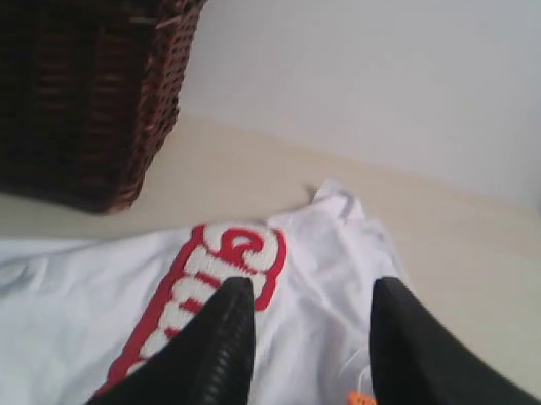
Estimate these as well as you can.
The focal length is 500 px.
<question>How far ahead of the fingertips, in the direction they point, is the orange neck tag at (362, 404)?</question>
<answer>180 millimetres</answer>
<question>how much left or right till im lined up with the orange neck tag at (362, 404)</question>
<answer>38 millimetres right</answer>
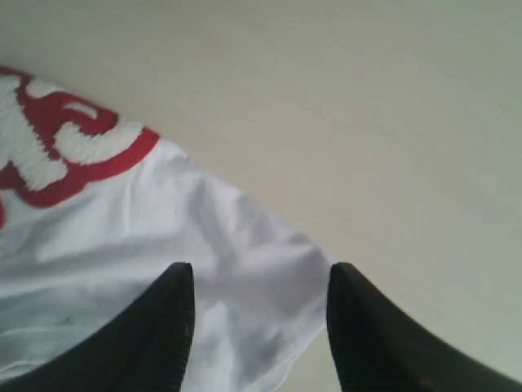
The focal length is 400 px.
<question>How far ahead of the fingertips, in the direction they point, is the letters at (57, 147)?</question>
<answer>138 millimetres</answer>
<question>how much left or right till im lined up with the white T-shirt at (245, 270)</question>
<answer>9 millimetres left</answer>
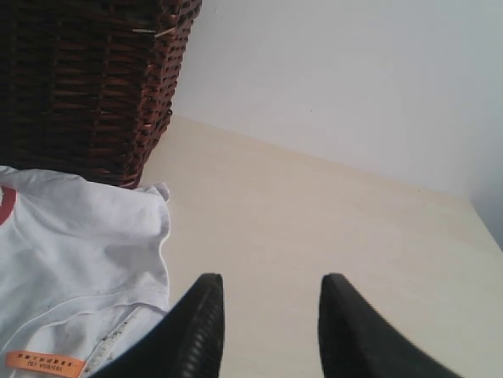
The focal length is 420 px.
<question>How far ahead of the fingertips, in the direction they point, is the basket at (86, 85)?</question>
<answer>317 millimetres</answer>
<question>how much left or right till im lined up with the basket at (86, 85)</question>
<answer>176 millimetres left</answer>
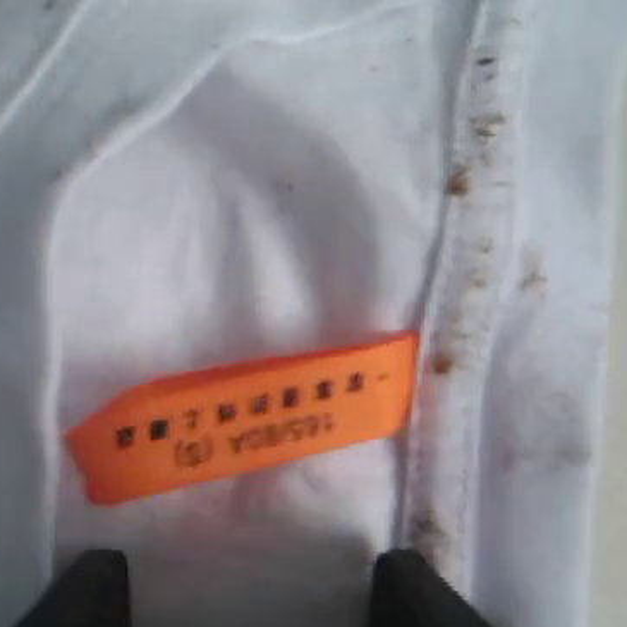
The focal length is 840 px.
<question>How far ahead of the fingertips, in the direction they point, is the collar?</question>
<answer>17 millimetres</answer>
<question>how much left or right till im lined up with the tag</question>
<answer>2 millimetres left</answer>
